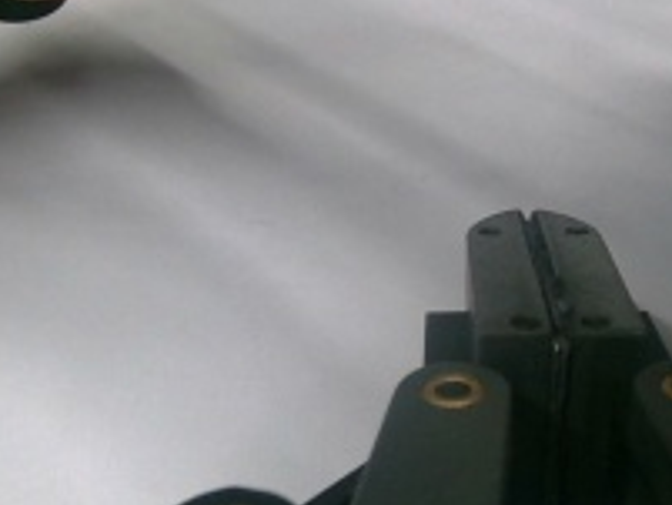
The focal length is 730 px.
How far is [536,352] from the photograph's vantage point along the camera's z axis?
0.244 feet

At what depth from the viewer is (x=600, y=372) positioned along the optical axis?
74 mm

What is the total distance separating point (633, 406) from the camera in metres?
0.066

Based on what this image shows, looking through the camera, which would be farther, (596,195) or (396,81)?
(396,81)

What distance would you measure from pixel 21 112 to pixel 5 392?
7.1 centimetres

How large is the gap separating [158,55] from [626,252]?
0.119 metres

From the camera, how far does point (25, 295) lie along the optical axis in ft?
0.484

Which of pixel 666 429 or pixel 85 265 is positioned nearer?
pixel 666 429

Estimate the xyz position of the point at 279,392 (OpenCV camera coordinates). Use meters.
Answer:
(-0.009, 0.023, 0.124)

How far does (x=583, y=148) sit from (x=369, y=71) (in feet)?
0.170

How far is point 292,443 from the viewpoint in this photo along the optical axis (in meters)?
0.119

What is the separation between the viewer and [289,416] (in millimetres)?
122

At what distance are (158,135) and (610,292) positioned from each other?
0.372ft

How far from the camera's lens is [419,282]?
13.0cm

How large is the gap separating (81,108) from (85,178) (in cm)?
2.2

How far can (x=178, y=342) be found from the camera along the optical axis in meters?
0.134

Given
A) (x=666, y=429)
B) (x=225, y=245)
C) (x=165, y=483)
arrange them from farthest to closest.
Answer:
(x=225, y=245) → (x=165, y=483) → (x=666, y=429)

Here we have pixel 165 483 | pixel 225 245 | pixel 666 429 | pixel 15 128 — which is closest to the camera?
pixel 666 429

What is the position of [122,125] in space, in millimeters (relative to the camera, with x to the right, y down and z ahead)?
(-46, -28, 169)

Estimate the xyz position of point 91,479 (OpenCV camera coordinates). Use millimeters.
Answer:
(-37, 36, 123)

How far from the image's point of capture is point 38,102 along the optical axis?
0.179 meters

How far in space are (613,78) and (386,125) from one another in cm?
5.0

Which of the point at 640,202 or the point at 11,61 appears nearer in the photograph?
the point at 640,202
